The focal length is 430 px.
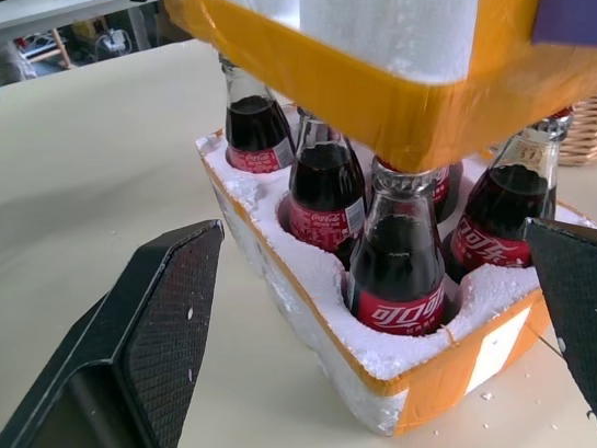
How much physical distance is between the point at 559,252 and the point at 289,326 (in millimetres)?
260

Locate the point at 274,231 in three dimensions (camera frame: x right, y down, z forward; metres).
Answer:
(-0.015, 0.005, 0.279)

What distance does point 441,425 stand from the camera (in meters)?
0.27

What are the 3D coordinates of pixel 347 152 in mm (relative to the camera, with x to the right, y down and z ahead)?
(30, -42, 257)

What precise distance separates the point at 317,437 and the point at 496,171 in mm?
192

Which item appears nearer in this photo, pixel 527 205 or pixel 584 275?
pixel 584 275

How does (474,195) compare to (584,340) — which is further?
(474,195)

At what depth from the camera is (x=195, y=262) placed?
0.279 ft

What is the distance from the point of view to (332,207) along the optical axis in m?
0.26

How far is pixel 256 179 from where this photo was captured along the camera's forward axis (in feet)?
1.06

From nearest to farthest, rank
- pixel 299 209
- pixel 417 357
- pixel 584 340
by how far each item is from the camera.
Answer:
pixel 584 340
pixel 417 357
pixel 299 209

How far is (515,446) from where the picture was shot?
0.848 ft

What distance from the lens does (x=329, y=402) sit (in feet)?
0.94

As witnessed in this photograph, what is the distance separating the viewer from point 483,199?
23.7 centimetres

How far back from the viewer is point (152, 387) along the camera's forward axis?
0.215 feet

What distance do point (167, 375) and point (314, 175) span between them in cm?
19.5

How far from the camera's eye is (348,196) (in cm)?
26.5

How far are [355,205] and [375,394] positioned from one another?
0.11 meters

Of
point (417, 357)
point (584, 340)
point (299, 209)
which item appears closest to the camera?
point (584, 340)

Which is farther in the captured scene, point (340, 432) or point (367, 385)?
point (340, 432)

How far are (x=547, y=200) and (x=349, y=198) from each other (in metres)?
0.11

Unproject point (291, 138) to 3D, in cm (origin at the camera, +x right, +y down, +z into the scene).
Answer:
(-0.5, -6.7, 34.0)

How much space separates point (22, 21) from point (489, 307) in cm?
135.1
